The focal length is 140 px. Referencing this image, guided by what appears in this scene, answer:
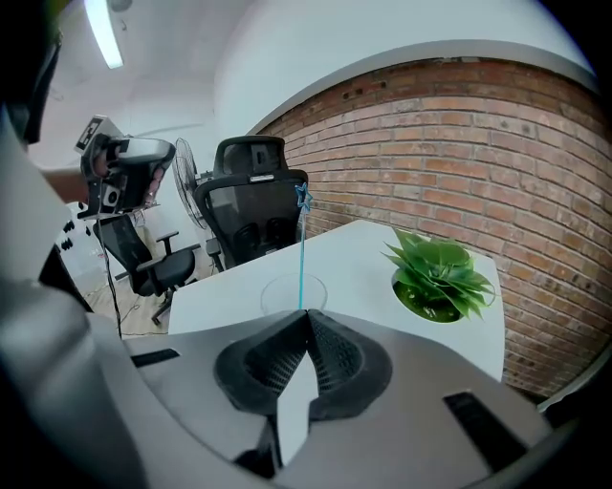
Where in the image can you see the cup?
(284, 292)

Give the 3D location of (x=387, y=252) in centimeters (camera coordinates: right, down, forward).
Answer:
(25.3, 3.5, 42.0)

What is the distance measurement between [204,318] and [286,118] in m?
1.22

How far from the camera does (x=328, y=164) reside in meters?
0.76

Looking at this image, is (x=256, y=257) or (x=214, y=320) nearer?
(x=214, y=320)

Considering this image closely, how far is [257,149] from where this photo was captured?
48.0 cm

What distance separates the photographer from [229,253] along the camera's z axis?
678 millimetres

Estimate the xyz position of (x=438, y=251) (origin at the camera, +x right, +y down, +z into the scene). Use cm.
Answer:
(16.0, 1.3, 14.1)

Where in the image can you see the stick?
(302,250)

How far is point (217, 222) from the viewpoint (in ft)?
1.86

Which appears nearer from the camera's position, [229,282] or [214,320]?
[214,320]

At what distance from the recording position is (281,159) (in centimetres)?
63.3

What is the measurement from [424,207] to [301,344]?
63.8cm

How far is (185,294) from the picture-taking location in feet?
0.99

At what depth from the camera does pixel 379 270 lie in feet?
1.13

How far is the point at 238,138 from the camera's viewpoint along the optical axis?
44.5 centimetres

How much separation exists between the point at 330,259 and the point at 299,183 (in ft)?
1.47

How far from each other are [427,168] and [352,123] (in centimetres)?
40.1

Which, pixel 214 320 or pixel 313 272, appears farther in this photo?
pixel 313 272
